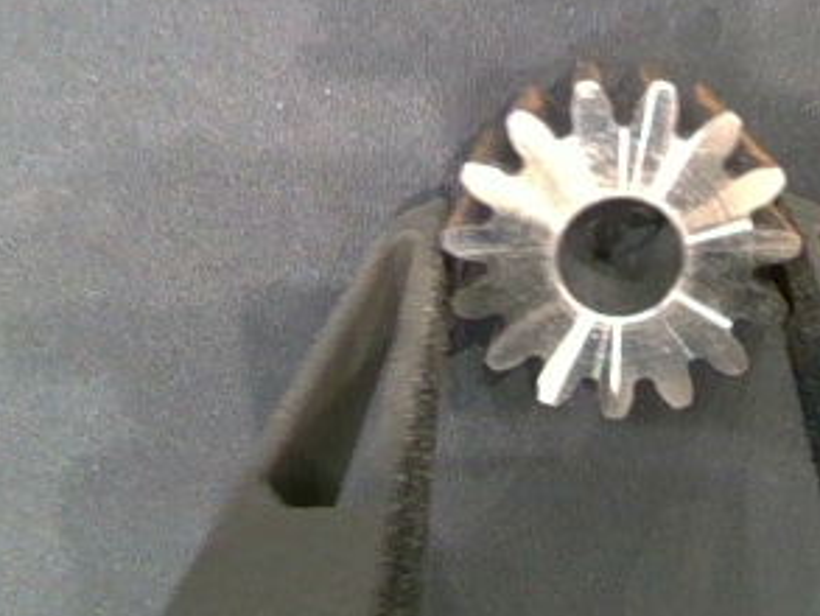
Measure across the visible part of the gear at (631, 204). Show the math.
Physical span ~ 3.9 cm
Opposite edges: (572, 394), (670, 84)
Span in the image = sqrt((670 - 572)**2 + (394 - 84)**2) = 325 px
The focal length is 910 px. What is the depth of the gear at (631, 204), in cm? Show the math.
Distance from the camera = focal length * physical span / span in the image = 910 * 3.9 / 325 = 10.9 cm
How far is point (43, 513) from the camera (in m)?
0.154
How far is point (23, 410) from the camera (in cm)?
14.7
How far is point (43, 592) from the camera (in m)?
0.159
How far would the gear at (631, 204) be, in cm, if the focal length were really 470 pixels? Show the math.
Distance from the camera = focal length * physical span / span in the image = 470 * 3.9 / 325 = 5.6 cm
